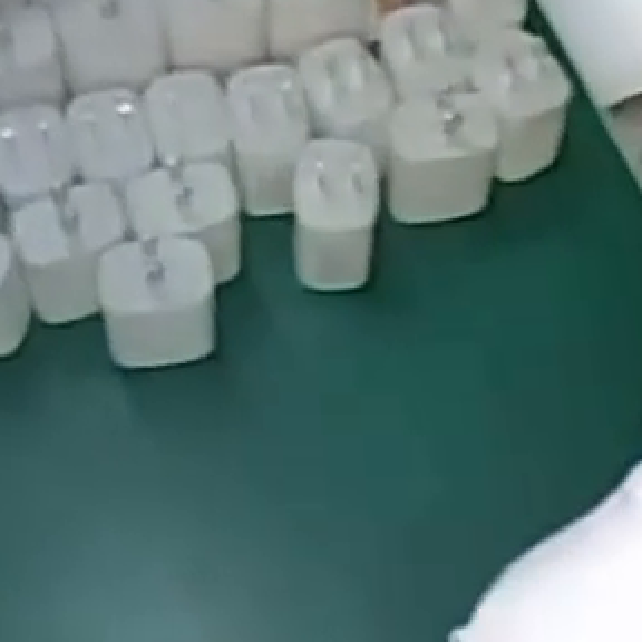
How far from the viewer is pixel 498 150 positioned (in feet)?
1.98

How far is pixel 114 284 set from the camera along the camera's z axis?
57.1cm

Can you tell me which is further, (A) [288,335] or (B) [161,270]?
(A) [288,335]

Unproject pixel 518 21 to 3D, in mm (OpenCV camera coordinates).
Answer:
(78, -119, 629)

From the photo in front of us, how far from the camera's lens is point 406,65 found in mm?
617

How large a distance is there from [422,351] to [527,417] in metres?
0.05

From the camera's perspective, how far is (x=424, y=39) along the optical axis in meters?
0.62

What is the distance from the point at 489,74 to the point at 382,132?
4.9cm

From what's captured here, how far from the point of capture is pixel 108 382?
0.61 m

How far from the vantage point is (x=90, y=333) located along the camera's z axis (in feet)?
2.00

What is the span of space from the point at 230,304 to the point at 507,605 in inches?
8.66

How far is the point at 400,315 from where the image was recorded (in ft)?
2.10

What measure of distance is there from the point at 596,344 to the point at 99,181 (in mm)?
211

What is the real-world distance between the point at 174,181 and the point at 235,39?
0.244ft

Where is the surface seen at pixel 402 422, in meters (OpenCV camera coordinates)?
(0.032, 0.039, 0.625)

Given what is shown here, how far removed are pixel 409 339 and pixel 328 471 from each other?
6.4 centimetres

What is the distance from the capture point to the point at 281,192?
63.2 cm

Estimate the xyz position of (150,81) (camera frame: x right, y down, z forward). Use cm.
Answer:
(-6.6, -9.3, 62.1)

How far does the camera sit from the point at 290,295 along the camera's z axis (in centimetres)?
63.1

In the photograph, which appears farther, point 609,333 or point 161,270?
point 609,333
